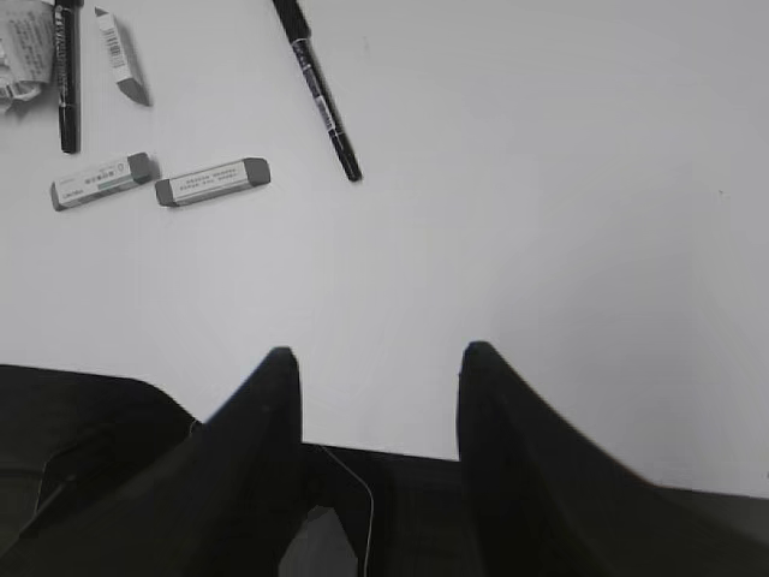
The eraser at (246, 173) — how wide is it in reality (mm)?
16
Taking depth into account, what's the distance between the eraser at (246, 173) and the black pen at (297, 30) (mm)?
92
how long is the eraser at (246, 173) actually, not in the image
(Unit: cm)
6.5
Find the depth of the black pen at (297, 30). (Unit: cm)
35.1
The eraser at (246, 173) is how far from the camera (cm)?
33.8
